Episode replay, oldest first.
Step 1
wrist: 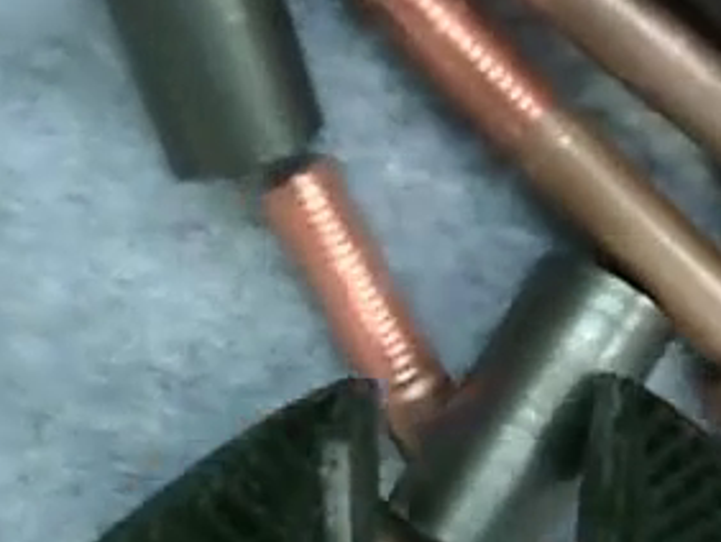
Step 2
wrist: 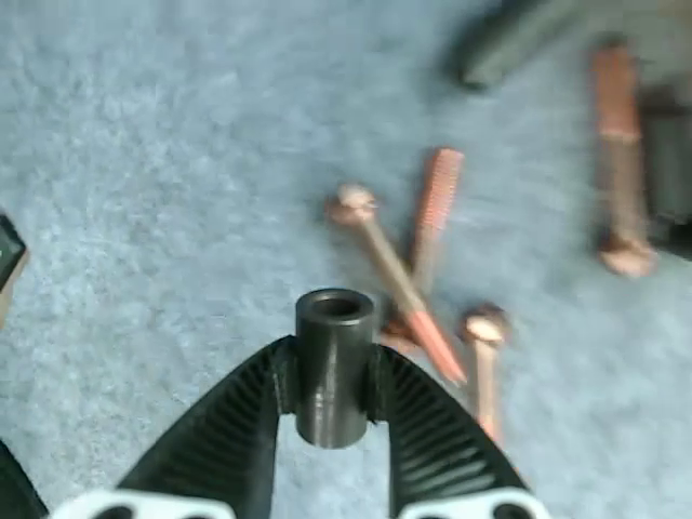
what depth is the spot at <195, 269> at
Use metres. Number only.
0.175
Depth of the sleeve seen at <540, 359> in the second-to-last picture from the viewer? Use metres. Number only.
0.122
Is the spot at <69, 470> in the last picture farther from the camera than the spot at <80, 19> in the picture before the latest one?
yes
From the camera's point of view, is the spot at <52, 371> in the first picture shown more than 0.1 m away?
yes
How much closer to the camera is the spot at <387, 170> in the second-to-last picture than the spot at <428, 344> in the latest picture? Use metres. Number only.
0.034
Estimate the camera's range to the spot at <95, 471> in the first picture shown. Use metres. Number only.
0.151
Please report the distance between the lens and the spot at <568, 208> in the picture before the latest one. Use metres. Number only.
0.121
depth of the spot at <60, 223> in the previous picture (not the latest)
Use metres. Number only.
0.136
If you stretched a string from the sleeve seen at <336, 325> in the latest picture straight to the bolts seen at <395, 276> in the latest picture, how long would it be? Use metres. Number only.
0.064
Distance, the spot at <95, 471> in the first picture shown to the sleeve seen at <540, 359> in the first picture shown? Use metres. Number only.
0.062
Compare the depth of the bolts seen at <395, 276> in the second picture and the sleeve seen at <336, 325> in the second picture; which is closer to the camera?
sleeve
